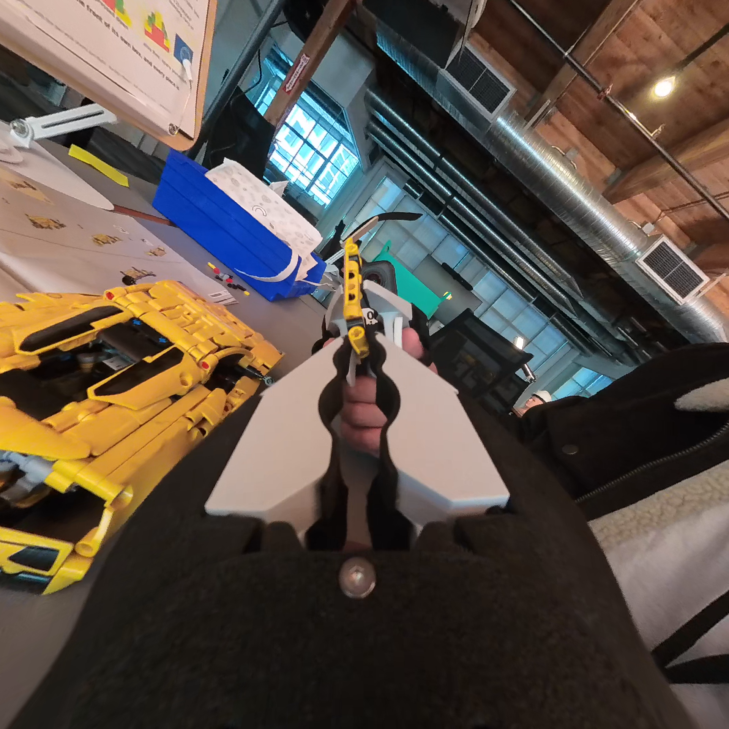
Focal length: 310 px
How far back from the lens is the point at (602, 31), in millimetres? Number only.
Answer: 2129
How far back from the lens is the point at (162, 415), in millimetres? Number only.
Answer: 155
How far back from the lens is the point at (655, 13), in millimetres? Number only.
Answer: 2162
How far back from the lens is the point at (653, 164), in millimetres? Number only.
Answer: 2887
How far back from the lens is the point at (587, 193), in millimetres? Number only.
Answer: 3065
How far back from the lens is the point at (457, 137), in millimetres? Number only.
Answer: 4622
